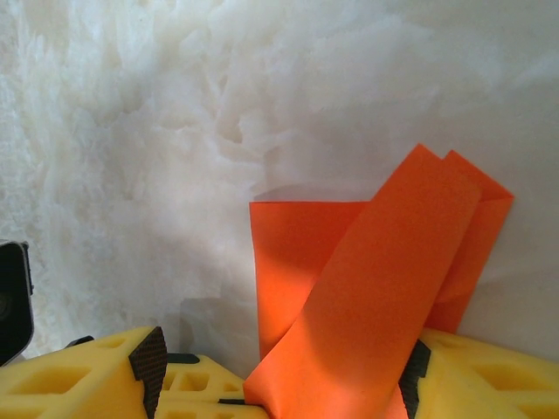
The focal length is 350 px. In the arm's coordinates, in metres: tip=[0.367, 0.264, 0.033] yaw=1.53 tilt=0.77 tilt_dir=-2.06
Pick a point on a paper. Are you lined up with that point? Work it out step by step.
Paper: pixel (376, 289)
Where the gripper would land if lowered vertically: (295, 334)
Error right in the picture ~ 0.022 m
Error up in the picture ~ 0.018 m
Picture right, in the arm's axes = (cos(yaw), sin(yaw)) = (cos(1.53), sin(1.53)) = (0.041, 0.999)
Picture up, in the arm's axes = (-sin(yaw), cos(yaw)) = (-0.999, 0.041)
Move = error right * picture right + error up * picture up = 0.022 * (0.041, 0.999) + 0.018 * (-0.999, 0.041) = (-0.017, 0.023) m
Goal = tip + move = (0.367, 0.264) + (-0.017, 0.023) = (0.350, 0.287) m
Distance to move = sqrt((-0.017)**2 + 0.023**2) = 0.029 m
Lined up (within 0.02 m)? 0.029 >= 0.02, so no
